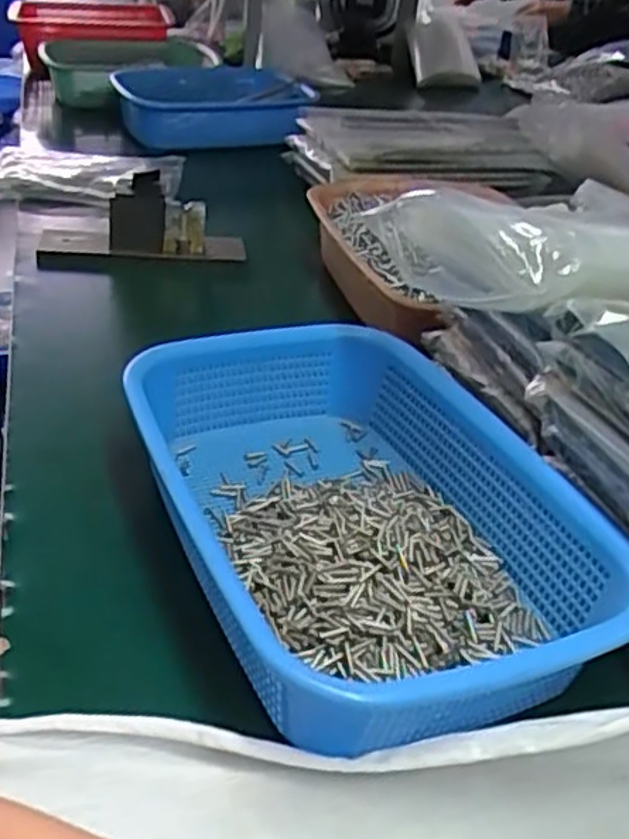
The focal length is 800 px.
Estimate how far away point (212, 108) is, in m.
1.18
